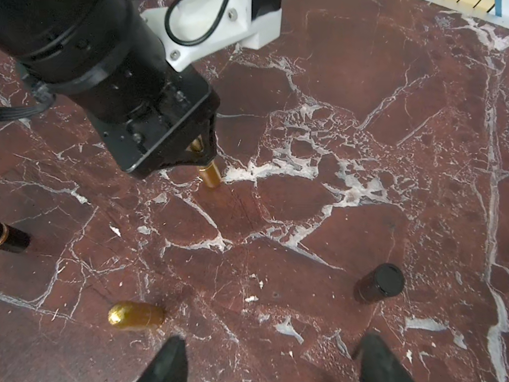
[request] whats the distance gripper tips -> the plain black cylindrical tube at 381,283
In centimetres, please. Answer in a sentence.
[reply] I'd put it at 14.7 centimeters.
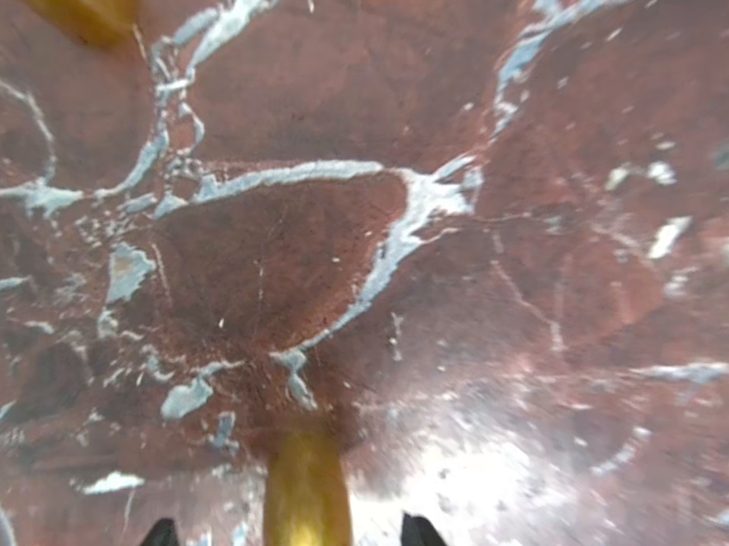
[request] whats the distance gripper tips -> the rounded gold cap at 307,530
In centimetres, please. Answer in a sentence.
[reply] I'd put it at 0.6 centimeters.
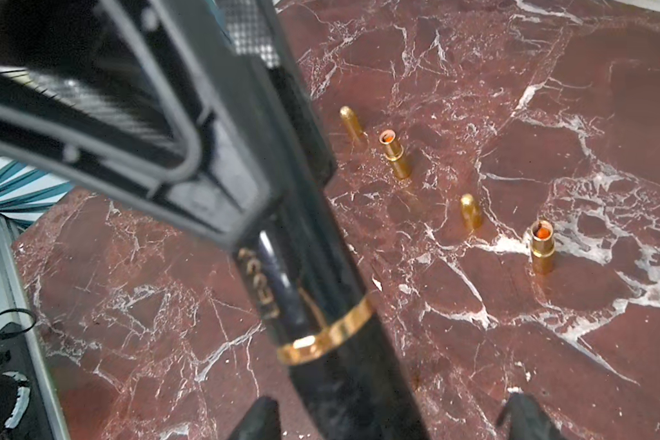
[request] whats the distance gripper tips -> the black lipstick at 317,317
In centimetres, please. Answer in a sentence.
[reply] I'd put it at 3.6 centimeters.
